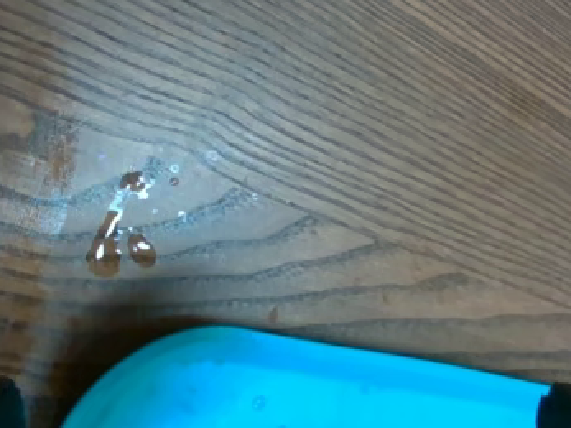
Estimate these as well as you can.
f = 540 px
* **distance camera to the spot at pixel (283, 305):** 0.20 m
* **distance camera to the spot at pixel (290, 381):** 0.20 m
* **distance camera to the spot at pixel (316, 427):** 0.20 m
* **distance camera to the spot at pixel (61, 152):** 0.16 m
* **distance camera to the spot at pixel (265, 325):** 0.19 m
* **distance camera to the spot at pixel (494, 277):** 0.25 m
